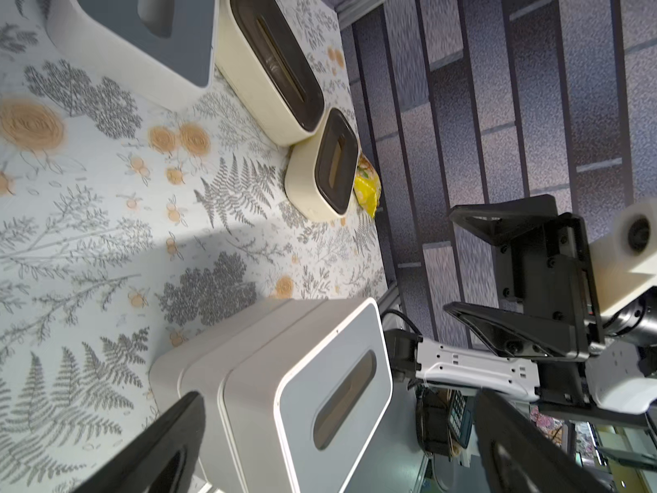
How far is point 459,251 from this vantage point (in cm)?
74.3

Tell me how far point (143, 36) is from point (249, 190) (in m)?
0.20

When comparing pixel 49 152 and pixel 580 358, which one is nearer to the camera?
pixel 580 358

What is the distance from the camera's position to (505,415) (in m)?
0.07

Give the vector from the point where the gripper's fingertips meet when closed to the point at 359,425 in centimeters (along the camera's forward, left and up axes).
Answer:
(17.8, -2.8, -11.6)

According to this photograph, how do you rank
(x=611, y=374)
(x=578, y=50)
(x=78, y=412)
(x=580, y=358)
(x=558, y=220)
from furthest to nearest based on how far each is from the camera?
(x=578, y=50)
(x=611, y=374)
(x=78, y=412)
(x=558, y=220)
(x=580, y=358)

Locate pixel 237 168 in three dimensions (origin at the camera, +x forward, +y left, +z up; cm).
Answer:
(40.5, 13.1, 10.6)

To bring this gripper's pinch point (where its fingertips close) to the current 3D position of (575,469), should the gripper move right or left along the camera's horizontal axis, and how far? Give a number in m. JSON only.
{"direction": "right", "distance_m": 0.051}

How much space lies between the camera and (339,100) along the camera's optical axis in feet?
2.23

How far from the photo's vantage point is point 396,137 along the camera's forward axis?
770mm

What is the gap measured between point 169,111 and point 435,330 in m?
0.81

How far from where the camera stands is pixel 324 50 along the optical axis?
64.2 cm

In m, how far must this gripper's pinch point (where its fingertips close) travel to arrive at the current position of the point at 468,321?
0.14

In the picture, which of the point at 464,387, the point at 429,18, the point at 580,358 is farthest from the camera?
the point at 429,18

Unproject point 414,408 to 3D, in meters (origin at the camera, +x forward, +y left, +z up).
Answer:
(0.862, -0.270, -0.474)

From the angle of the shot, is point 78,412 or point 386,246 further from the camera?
point 386,246

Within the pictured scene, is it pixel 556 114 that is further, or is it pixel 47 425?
pixel 556 114

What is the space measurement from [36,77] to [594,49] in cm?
85.7

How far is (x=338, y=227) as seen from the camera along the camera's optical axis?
61.3 cm

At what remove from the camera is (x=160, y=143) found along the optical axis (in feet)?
1.05

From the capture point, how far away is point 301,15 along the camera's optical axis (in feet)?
1.91

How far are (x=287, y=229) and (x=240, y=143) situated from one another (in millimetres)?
147

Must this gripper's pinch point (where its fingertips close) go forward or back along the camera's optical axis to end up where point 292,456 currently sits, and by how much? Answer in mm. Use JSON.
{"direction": "forward", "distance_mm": 98}

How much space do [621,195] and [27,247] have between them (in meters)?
0.91

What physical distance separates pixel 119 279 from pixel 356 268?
471 millimetres

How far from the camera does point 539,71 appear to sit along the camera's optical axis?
0.58 m

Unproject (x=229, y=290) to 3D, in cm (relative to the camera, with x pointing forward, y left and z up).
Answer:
(37.3, 13.1, -5.5)
